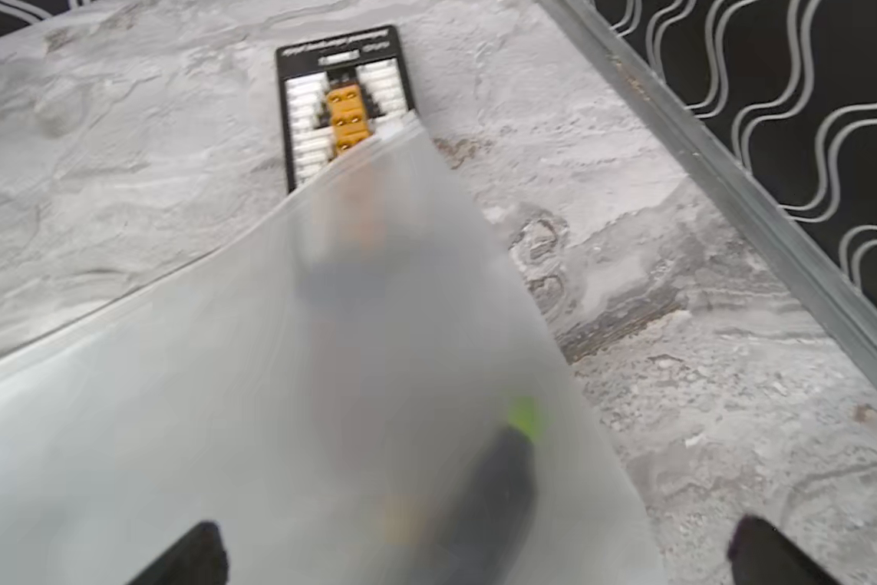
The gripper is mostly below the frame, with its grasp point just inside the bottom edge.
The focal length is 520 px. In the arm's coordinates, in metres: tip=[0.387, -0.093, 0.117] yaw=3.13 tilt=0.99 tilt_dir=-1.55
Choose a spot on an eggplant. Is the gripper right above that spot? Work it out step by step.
Eggplant: at (493, 492)
Where the gripper would land: (498, 565)
Gap right in the picture ≈ -0.002 m
Gap up in the picture ≈ 0.023 m
Picture right, in the arm's axes = (cos(yaw), sin(yaw)) = (cos(3.13), sin(3.13)) = (-1.000, 0.012)
Picture up, in the arm's axes = (-sin(yaw), cos(yaw)) = (-0.012, -1.000)
Move = gap right * picture right + gap up * picture up = -0.002 * (-1.000, 0.012) + 0.023 * (-0.012, -1.000) = (0.002, -0.023) m
New position = tip + move = (0.387, -0.093) + (0.002, -0.023) = (0.389, -0.116) m
Length of the move = sqrt(0.002^2 + (-0.023)^2) = 0.023 m
Lined up (within 0.02 m)? 0.023 >= 0.02, so no
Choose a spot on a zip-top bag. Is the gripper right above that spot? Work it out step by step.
Zip-top bag: at (130, 404)
Where the gripper would land: (498, 565)
Gap right in the picture ≈ -0.158 m
Gap up in the picture ≈ 0.054 m
Picture right, in the arm's axes = (cos(yaw), sin(yaw)) = (cos(3.13), sin(3.13)) = (-1.000, 0.012)
Picture up, in the arm's axes = (-sin(yaw), cos(yaw)) = (-0.012, -1.000)
Move = gap right * picture right + gap up * picture up = -0.158 * (-1.000, 0.012) + 0.054 * (-0.012, -1.000) = (0.157, -0.056) m
New position = tip + move = (0.387, -0.093) + (0.157, -0.056) = (0.544, -0.149) m
Length of the move = sqrt(0.157^2 + (-0.056)^2) = 0.167 m
Lined up (within 0.02 m)? 0.167 >= 0.02, so no
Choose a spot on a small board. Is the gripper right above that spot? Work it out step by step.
Small board: at (341, 77)
Where the gripper would land: (498, 565)
Gap right in the picture ≈ -0.083 m
Gap up in the picture ≈ 0.208 m
Picture right, in the arm's axes = (cos(yaw), sin(yaw)) = (cos(3.13), sin(3.13)) = (-1.000, 0.012)
Picture up, in the arm's axes = (-sin(yaw), cos(yaw)) = (-0.012, -1.000)
Move = gap right * picture right + gap up * picture up = -0.083 * (-1.000, 0.012) + 0.208 * (-0.012, -1.000) = (0.081, -0.209) m
New position = tip + move = (0.387, -0.093) + (0.081, -0.209) = (0.468, -0.302) m
Length of the move = sqrt(0.081^2 + (-0.209)^2) = 0.224 m
Lined up (within 0.02 m)? 0.224 >= 0.02, so no
